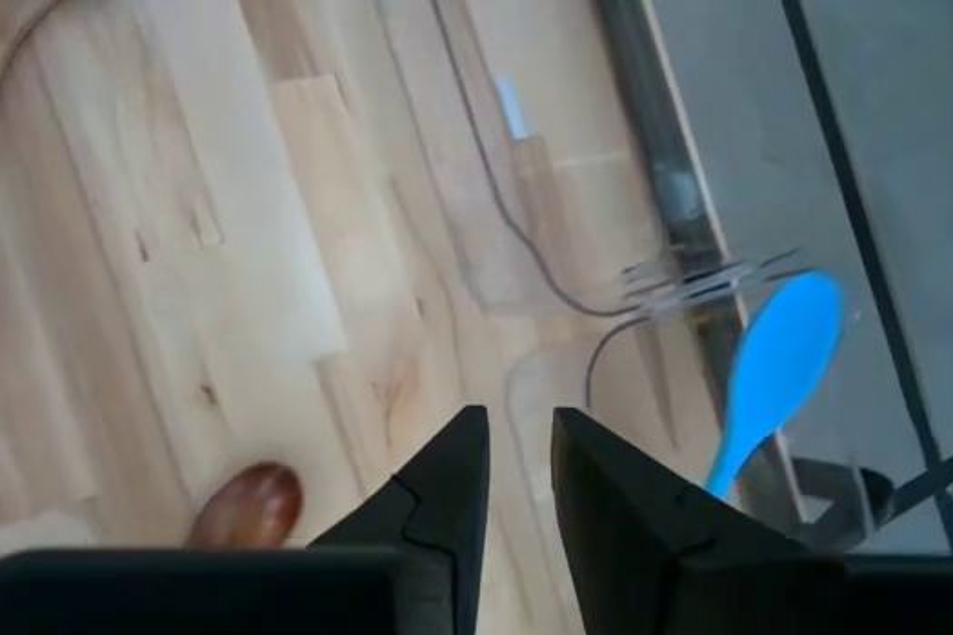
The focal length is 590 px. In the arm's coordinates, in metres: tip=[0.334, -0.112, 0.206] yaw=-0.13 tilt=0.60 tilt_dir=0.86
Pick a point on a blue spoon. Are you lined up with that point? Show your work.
Blue spoon: at (790, 337)
Spot straight below the gripper: (341, 415)
Gap right in the picture ≈ 0.210 m
Gap up in the picture ≈ 0.041 m
Picture right, in the arm's axes = (cos(yaw), sin(yaw)) = (cos(-0.13), sin(-0.13)) = (0.992, -0.130)
Picture up, in the arm's axes = (-sin(yaw), cos(yaw)) = (0.130, 0.992)
Move = gap right × picture right + gap up × picture up = 0.210 × (0.992, -0.130) + 0.041 × (0.130, 0.992) = (0.214, 0.013) m
New position = tip + move = (0.334, -0.112) + (0.214, 0.013) = (0.548, -0.099) m
Distance to move = √(0.214² + 0.013²) = 0.214 m
Lined up (within 0.02 m)? 0.214 ≥ 0.02, so no
